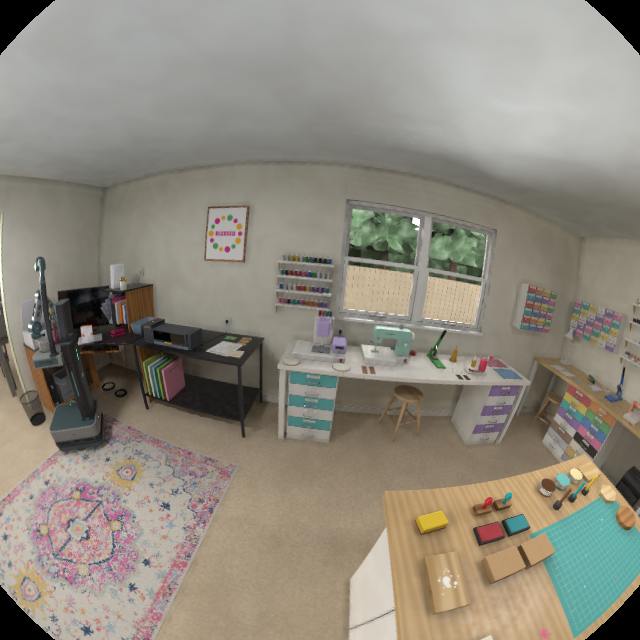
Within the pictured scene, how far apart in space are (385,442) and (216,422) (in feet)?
5.254

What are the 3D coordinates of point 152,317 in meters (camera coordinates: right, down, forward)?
(-1.810, -0.027, 2.291)

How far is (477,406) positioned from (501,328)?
2.939ft

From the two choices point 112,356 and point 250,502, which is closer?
point 250,502

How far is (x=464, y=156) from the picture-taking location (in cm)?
129.0

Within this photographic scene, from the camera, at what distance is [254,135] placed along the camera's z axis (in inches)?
55.86

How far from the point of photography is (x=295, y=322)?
2.348 metres

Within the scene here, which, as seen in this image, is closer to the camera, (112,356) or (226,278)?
(226,278)

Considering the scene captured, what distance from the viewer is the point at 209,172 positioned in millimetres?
2024

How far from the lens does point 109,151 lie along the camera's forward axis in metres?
1.200

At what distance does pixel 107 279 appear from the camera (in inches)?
94.29

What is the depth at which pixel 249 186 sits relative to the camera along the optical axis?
2049mm

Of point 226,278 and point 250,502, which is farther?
point 226,278

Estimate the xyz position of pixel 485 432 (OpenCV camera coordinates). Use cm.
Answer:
(163.1, 110.9, 192.0)

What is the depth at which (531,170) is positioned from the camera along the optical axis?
3.538 feet

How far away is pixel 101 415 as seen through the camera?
158.9 cm

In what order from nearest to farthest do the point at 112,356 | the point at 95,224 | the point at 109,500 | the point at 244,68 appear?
1. the point at 244,68
2. the point at 109,500
3. the point at 95,224
4. the point at 112,356

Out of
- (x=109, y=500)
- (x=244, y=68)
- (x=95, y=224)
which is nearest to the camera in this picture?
(x=244, y=68)

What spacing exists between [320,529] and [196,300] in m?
2.309

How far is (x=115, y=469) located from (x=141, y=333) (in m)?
1.321

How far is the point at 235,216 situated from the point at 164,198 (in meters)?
0.945

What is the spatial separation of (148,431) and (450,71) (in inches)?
123.55

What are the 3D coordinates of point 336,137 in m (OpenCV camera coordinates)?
(0.115, -1.271, 1.421)
